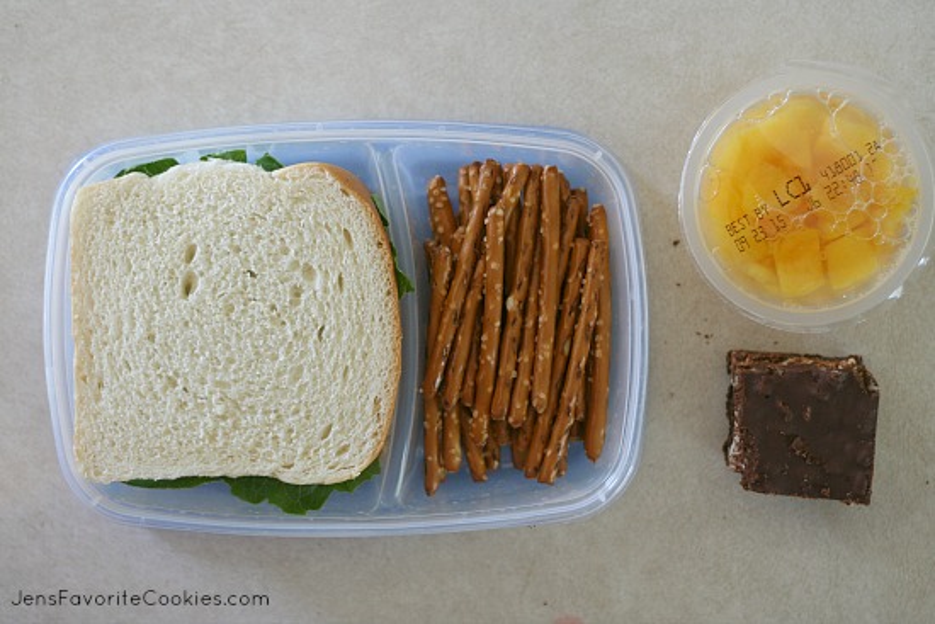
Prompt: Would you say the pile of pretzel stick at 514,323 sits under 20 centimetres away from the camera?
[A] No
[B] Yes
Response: [A] No

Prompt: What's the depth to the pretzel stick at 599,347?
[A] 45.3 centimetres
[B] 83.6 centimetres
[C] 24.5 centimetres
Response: [A] 45.3 centimetres

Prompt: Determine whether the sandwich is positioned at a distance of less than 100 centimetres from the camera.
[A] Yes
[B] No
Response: [A] Yes

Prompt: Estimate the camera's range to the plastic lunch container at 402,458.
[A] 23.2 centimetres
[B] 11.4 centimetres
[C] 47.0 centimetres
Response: [C] 47.0 centimetres

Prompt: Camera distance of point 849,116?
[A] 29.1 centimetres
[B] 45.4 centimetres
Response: [B] 45.4 centimetres

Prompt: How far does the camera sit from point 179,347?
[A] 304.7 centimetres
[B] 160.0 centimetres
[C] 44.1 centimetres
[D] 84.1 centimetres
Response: [C] 44.1 centimetres

